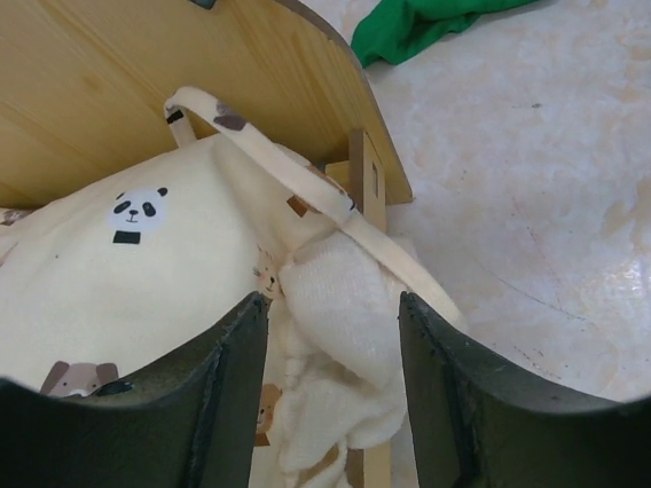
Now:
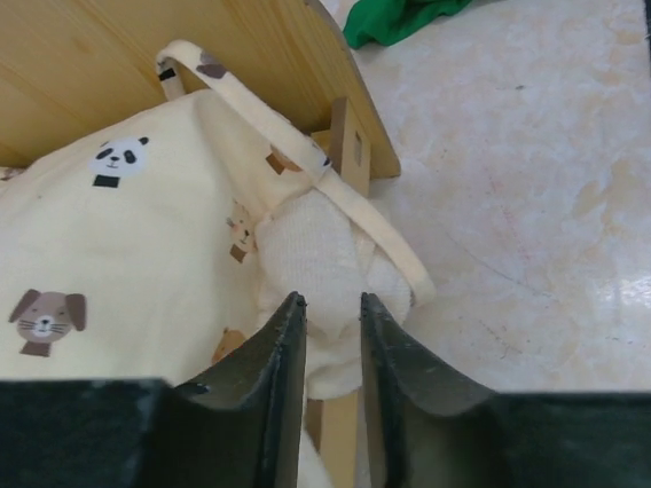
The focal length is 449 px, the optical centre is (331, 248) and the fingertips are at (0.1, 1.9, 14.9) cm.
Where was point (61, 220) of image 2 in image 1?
[83, 282]
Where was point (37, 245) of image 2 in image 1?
[60, 311]
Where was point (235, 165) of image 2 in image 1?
[255, 209]
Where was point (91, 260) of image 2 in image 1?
[118, 325]
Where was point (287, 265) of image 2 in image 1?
[319, 313]
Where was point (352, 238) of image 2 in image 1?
[382, 282]
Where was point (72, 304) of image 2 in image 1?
[104, 374]
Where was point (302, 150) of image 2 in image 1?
[327, 198]
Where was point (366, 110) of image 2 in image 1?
[382, 139]
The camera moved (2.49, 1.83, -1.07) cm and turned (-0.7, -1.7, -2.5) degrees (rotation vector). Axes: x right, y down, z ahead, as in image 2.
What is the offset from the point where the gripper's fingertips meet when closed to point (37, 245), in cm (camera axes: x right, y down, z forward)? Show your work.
Match in image 1: (60, 311)
Lens distortion: small
Corrected for the turn = (60, 311) rotated by (0.7, 1.7, 2.5) degrees = (76, 293)
Parallax in y = 293 - 245 = 48 px
Pixels from centre = 293 - 248 = 45 px
Depth = (focal length * move down - pixels from centre * move ahead) / parallax = (449 * 1.83 - 45 * (-1.07)) / 48 = (821.67 - (-48.15)) / 48 = 869.82 / 48 = 18.1 cm
Right of the camera = (x - centre x) * depth / focal length = (37 - 331) * 18.1 / 449 = -11.9 cm
Down from the camera = (y - centre y) * depth / focal length = (245 - 248) * 18.1 / 449 = -0.1 cm
Offset = (right, down, depth) - fingertips = (-11.9, -0.1, 18.1) - (0.1, 1.9, 14.9) = (-12.0, -2.0, 3.2) cm
Between the fingers? no
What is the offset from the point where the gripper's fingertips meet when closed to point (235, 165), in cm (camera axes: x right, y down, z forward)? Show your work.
Match in image 1: (255, 209)
Lens distortion: small
Corrected for the turn = (255, 209) rotated by (0.7, 1.7, 2.5) degrees = (270, 201)
Parallax in y = 201 - 165 = 36 px
Pixels from centre = 201 - 248 = -47 px
Depth = (focal length * move down - pixels from centre * move ahead) / parallax = (449 * 1.83 - (-47) * (-1.07)) / 36 = (821.67 - 50.29) / 36 = 771.38 / 36 = 21.4 cm
Right of the camera = (x - centre x) * depth / focal length = (235 - 331) * 21.4 / 449 = -4.6 cm
Down from the camera = (y - centre y) * depth / focal length = (165 - 248) * 21.4 / 449 = -4.0 cm
Offset = (right, down, depth) - fingertips = (-4.6, -4.0, 21.4) - (0.1, 1.9, 14.9) = (-4.7, -5.9, 6.5) cm
Between the fingers? no
